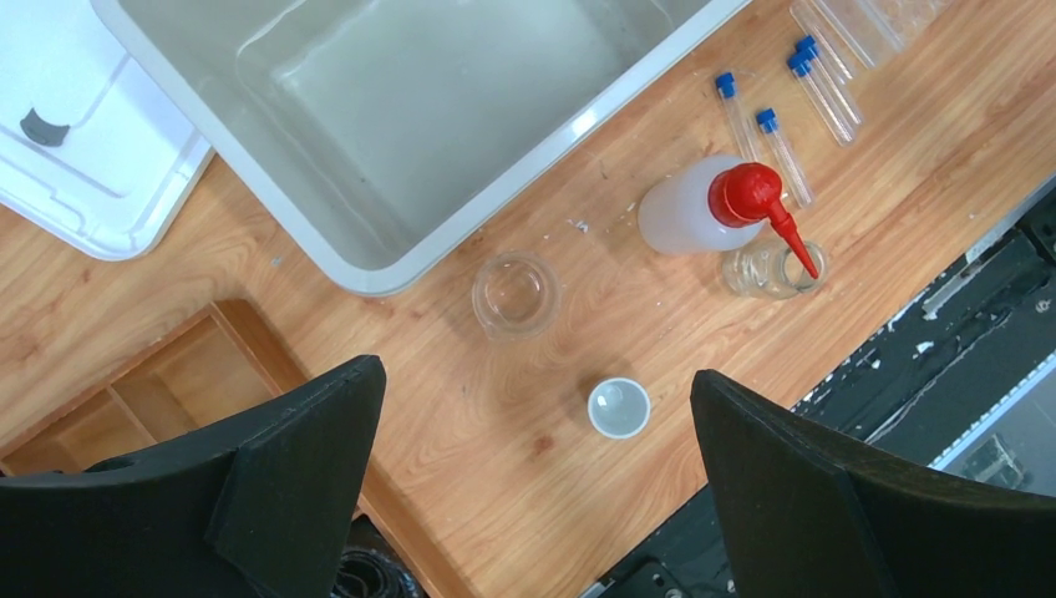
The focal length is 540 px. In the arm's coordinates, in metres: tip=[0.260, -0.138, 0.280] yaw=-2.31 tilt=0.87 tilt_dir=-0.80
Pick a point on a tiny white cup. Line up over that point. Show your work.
Tiny white cup: pixel (618, 404)
Where the gripper would land: (515, 325)
Offset right in the picture ≈ 0.077 m
Offset up in the picture ≈ -0.057 m
Picture right, in the arm's axes = (cos(yaw), sin(yaw)) = (cos(-2.31), sin(-2.31)) = (-0.674, -0.739)
Picture up, in the arm's axes = (-sin(yaw), cos(yaw)) = (0.739, -0.674)
Move = offset right * picture right + offset up * picture up = 0.077 * (-0.674, -0.739) + (-0.057) * (0.739, -0.674) = (-0.094, -0.018) m
Goal = tip + move = (0.260, -0.138) + (-0.094, -0.018) = (0.166, -0.156) m
Length of the move = sqrt((-0.094)^2 + (-0.018)^2) = 0.096 m
Lined up already (within 0.02 m)? 0.096 >= 0.02, so no
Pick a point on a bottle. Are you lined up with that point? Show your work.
Bottle: pixel (705, 208)
Where the gripper would land: (515, 325)
Offset right in the picture ≈ 0.106 m
Offset up in the picture ≈ 0.074 m
Picture right, in the arm's axes = (cos(yaw), sin(yaw)) = (cos(-2.31), sin(-2.31)) = (-0.674, -0.739)
Picture up, in the arm's axes = (-sin(yaw), cos(yaw)) = (0.739, -0.674)
Move = offset right * picture right + offset up * picture up = 0.106 * (-0.674, -0.739) + 0.074 * (0.739, -0.674) = (-0.017, -0.128) m
Goal = tip + move = (0.260, -0.138) + (-0.017, -0.128) = (0.243, -0.266) m
Length of the move = sqrt((-0.017)^2 + (-0.128)^2) = 0.129 m
Lined up (within 0.02 m)? 0.129 >= 0.02, so no
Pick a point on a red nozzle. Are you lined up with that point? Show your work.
Red nozzle: pixel (746, 187)
Where the gripper would land: (515, 325)
Offset right in the picture ≈ 0.115 m
Offset up in the picture ≈ 0.079 m
Picture right, in the arm's axes = (cos(yaw), sin(yaw)) = (cos(-2.31), sin(-2.31)) = (-0.674, -0.739)
Picture up, in the arm's axes = (-sin(yaw), cos(yaw)) = (0.739, -0.674)
Move = offset right * picture right + offset up * picture up = 0.115 * (-0.674, -0.739) + 0.079 * (0.739, -0.674) = (-0.019, -0.138) m
Goal = tip + move = (0.260, -0.138) + (-0.019, -0.138) = (0.241, -0.276) m
Length of the move = sqrt((-0.019)^2 + (-0.138)^2) = 0.139 m
Lined up (within 0.02 m)? 0.139 >= 0.02, so no
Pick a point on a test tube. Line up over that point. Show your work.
Test tube: pixel (805, 199)
Where the gripper would land: (515, 325)
Offset right in the picture ≈ 0.230 m
Offset up in the picture ≈ 0.103 m
Picture right, in the arm's axes = (cos(yaw), sin(yaw)) = (cos(-2.31), sin(-2.31)) = (-0.674, -0.739)
Picture up, in the arm's axes = (-sin(yaw), cos(yaw)) = (0.739, -0.674)
Move = offset right * picture right + offset up * picture up = 0.230 * (-0.674, -0.739) + 0.103 * (0.739, -0.674) = (-0.079, -0.239) m
Goal = tip + move = (0.260, -0.138) + (-0.079, -0.239) = (0.181, -0.377) m
Length of the move = sqrt((-0.079)^2 + (-0.239)^2) = 0.252 m
Lined up already (within 0.02 m)? 0.252 >= 0.02, so no
